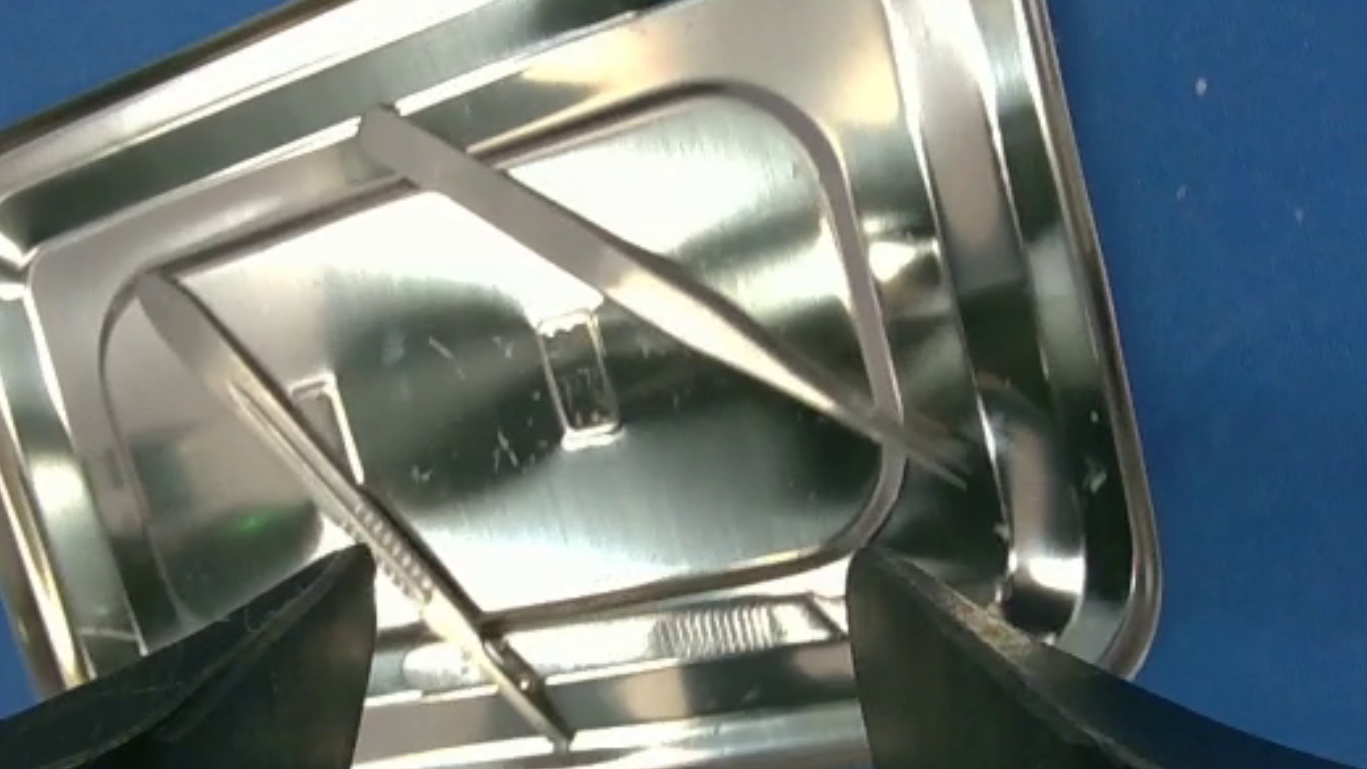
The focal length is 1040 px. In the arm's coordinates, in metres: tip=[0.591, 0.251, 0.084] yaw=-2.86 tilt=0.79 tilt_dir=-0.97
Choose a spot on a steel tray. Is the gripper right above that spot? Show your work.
Steel tray: at (759, 48)
Where the gripper would land: (697, 507)
Offset right in the image ≈ 0.012 m
Offset up in the image ≈ 0.083 m
Image right, in the arm's axes = (cos(yaw), sin(yaw)) = (cos(-2.86), sin(-2.86)) = (-0.961, -0.278)
Image up, in the arm's axes = (-sin(yaw), cos(yaw)) = (0.278, -0.961)
Move = offset right × image right + offset up × image up = 0.012 × (-0.961, -0.278) + 0.083 × (0.278, -0.961) = (0.012, -0.083) m
New position = tip + move = (0.591, 0.251) + (0.012, -0.083) = (0.603, 0.168) m
Length of the move = √(0.012² + (-0.083)²) = 0.084 m
Lined up (within 0.02 m)? 0.084 ≥ 0.02, so no
